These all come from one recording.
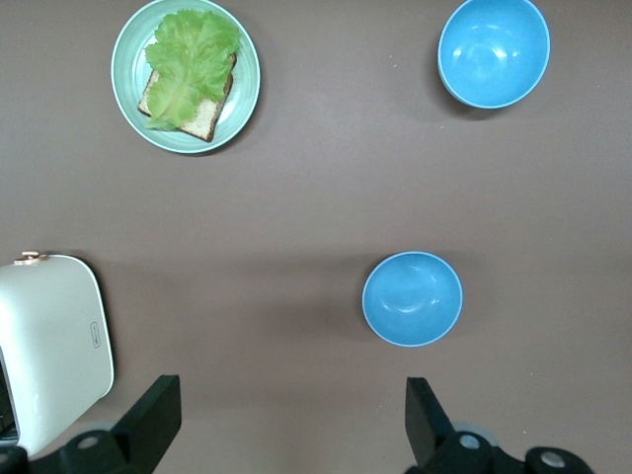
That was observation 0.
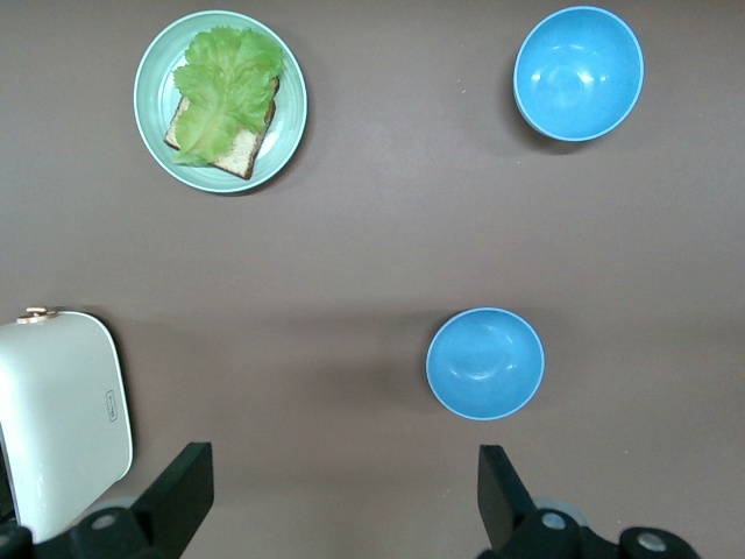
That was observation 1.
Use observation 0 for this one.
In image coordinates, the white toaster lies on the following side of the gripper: left.
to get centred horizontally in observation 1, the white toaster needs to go right.
